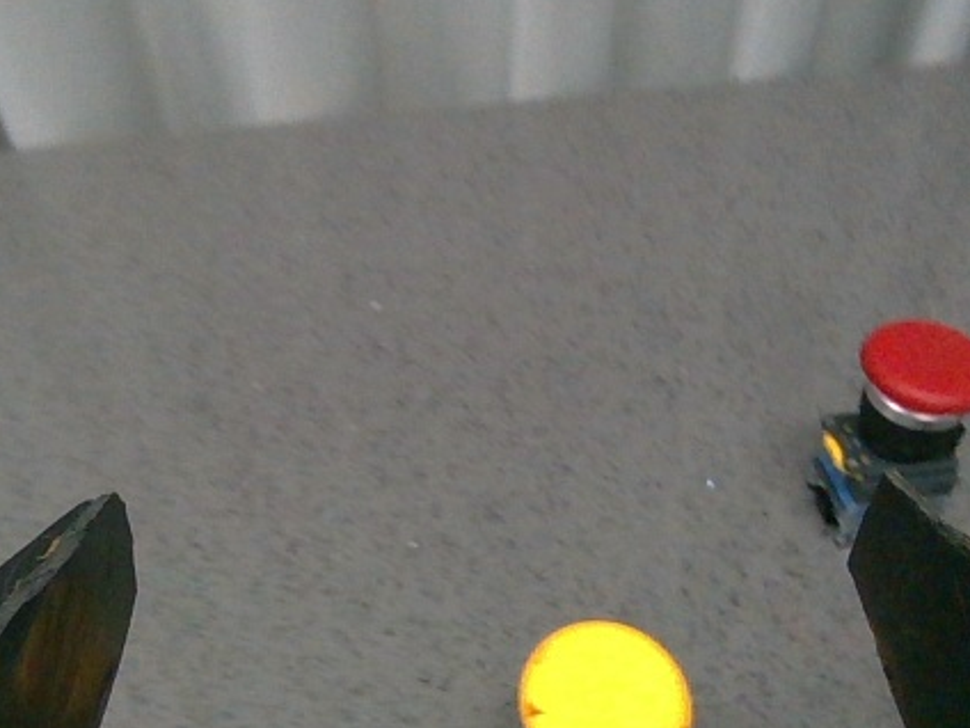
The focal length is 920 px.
If a tool sweeps the red button @ (923,362) rightward in the camera image, does the red button @ (923,362) get closer to the yellow button @ (602,690)? Answer: No
Reading the scene right to left like a line of text, which comes first, the yellow button @ (602,690) or the red button @ (923,362)? Answer: The red button
